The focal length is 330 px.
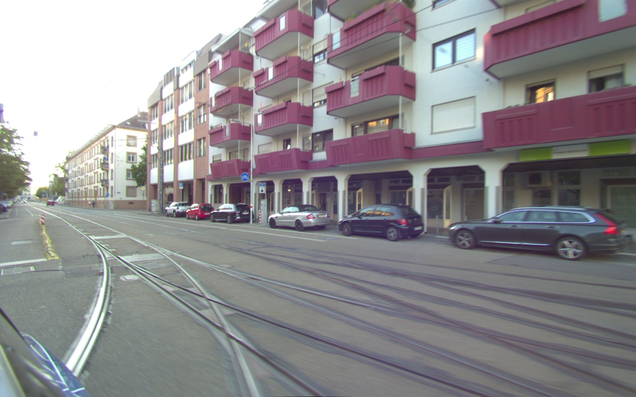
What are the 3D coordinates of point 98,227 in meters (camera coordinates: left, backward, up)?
(12.63, -19.50, -1.75)

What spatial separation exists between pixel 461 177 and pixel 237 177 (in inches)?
698

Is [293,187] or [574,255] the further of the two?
[293,187]

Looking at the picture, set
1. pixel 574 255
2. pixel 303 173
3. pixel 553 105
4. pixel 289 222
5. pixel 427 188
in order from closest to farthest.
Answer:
pixel 574 255 < pixel 553 105 < pixel 427 188 < pixel 289 222 < pixel 303 173

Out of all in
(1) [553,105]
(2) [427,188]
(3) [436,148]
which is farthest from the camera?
(2) [427,188]

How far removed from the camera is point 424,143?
15159 millimetres

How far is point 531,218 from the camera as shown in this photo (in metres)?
10.00

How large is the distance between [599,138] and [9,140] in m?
57.1

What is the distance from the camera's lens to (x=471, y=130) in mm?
13582

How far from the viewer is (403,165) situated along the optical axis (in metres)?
16.0

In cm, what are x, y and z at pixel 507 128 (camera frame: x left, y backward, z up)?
(-671, -1138, 231)

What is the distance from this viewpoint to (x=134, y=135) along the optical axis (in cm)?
6362

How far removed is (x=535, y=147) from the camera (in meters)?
11.8

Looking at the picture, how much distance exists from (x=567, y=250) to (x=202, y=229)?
1648cm

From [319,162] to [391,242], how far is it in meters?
8.23

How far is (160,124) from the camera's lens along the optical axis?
43609mm

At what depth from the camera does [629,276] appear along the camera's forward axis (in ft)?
22.4

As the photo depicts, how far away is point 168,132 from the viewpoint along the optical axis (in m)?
42.5

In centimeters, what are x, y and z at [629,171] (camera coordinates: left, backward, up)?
(-1242, -1297, 99)

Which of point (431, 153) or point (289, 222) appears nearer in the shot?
point (431, 153)

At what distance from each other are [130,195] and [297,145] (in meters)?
54.9

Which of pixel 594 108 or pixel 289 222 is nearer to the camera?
pixel 594 108

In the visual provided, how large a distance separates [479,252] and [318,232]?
8.41 meters
